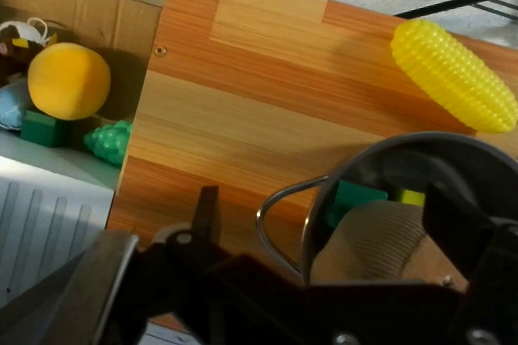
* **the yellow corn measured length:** 9.3 centimetres
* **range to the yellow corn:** 21.9 centimetres
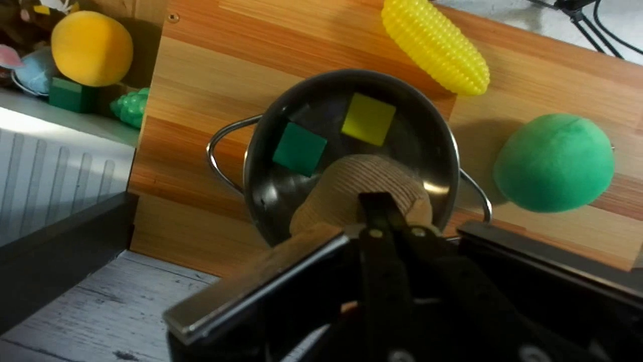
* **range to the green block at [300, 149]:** 22.9 centimetres
